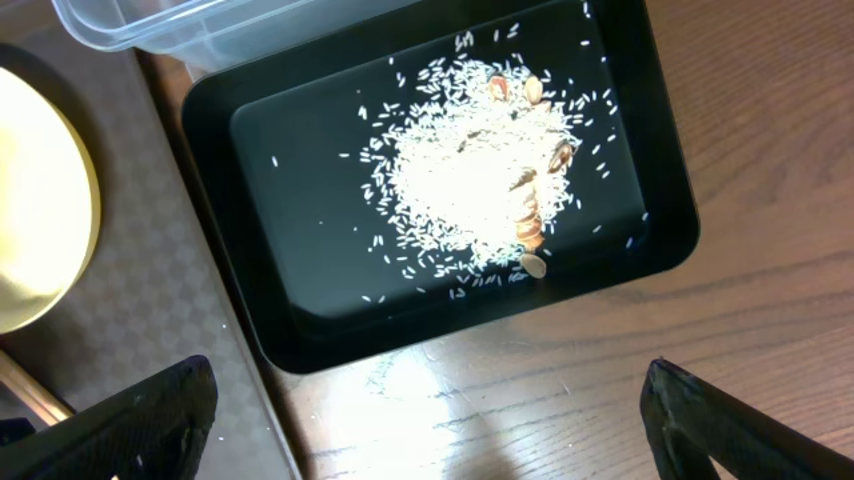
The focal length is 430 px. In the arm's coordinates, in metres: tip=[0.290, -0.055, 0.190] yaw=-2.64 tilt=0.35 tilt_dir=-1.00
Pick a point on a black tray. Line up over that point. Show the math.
Black tray: at (267, 334)
Going straight down, the gripper lands at: (432, 267)
Error right in the picture ≈ -0.104 m
Error up in the picture ≈ -0.041 m
Picture right, in the arm's axes = (cos(yaw), sin(yaw)) = (cos(-2.64), sin(-2.64)) = (-0.877, -0.481)
Picture up, in the arm's axes = (-sin(yaw), cos(yaw)) = (0.481, -0.877)
Move = error right * picture right + error up * picture up = -0.104 * (-0.877, -0.481) + (-0.041) * (0.481, -0.877) = (0.071, 0.086) m
Goal = tip + move = (0.290, -0.055) + (0.071, 0.086) = (0.361, 0.031) m
Distance to move = sqrt(0.071^2 + 0.086^2) = 0.112 m
Lined up already (within 0.02 m)? 0.112 >= 0.02, so no
